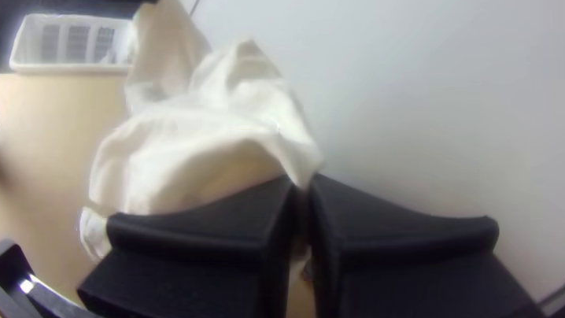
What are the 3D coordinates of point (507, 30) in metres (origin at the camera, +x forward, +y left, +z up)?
(0.364, -0.464, 0.242)

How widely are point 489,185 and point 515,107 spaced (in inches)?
6.87

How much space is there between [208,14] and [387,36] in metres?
0.794

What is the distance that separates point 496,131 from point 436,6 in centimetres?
30.6

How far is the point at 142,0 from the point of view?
0.275 meters

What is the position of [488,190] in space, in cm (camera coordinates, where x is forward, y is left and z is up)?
(45.7, -43.4, -9.1)

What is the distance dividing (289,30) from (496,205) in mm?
722

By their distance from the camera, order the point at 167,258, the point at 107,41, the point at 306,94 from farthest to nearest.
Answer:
the point at 107,41 → the point at 306,94 → the point at 167,258

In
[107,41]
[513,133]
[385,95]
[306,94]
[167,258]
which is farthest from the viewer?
[107,41]

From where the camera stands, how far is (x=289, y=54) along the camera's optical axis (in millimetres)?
741

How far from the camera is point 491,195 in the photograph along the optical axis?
0.453m

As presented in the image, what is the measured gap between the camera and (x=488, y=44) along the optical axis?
1.314 feet

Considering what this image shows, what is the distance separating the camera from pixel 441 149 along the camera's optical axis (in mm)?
511

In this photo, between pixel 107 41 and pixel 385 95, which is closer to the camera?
pixel 385 95

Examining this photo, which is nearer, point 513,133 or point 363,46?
point 513,133

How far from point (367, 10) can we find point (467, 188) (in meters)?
0.482

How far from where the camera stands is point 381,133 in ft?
1.971

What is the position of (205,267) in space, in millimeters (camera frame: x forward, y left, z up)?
(42, 13, -19)

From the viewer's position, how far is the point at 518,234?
1.366ft

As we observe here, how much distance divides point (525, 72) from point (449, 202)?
0.331m

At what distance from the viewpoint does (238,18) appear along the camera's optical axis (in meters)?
0.867

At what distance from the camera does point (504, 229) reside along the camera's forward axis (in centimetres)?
43.9

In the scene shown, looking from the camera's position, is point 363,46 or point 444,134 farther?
point 363,46
